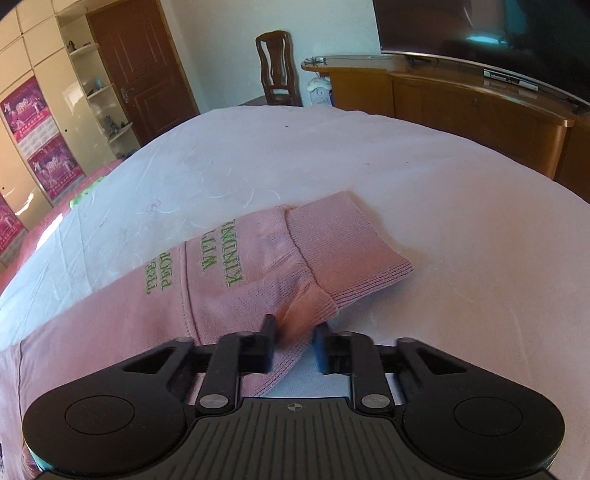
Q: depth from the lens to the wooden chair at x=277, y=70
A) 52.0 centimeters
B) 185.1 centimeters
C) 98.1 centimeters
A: B) 185.1 centimeters
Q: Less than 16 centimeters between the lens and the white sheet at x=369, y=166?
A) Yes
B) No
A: B) No
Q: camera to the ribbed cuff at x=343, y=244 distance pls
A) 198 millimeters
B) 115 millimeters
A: A) 198 millimeters
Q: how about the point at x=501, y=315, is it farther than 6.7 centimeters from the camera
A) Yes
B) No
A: A) Yes
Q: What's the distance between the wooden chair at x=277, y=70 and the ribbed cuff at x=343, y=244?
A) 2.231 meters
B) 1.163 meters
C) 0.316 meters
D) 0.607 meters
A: A) 2.231 meters
